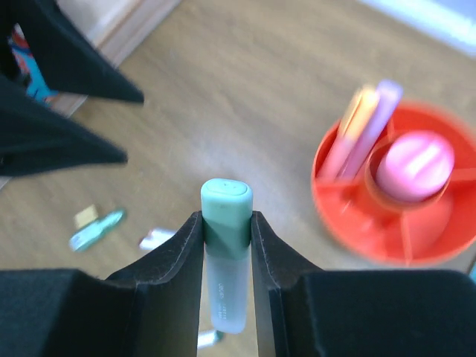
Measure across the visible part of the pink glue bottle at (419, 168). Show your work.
Actual span ≈ 4.2 cm
Edge pixels: (390, 149), (444, 184)
Apparent span = √((444 − 390)² + (184 − 149)²) = 64 px
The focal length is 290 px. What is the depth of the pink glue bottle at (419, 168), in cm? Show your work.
Distance = focal length × actual span ÷ apparent span = 290 × 4.2 ÷ 64 = 19.0 cm
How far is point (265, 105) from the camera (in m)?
0.409
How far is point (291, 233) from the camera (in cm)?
35.9
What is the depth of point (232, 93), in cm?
42.5
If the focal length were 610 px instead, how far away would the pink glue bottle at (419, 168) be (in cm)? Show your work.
Distance = focal length × actual span ÷ apparent span = 610 × 4.2 ÷ 64 = 40.0 cm
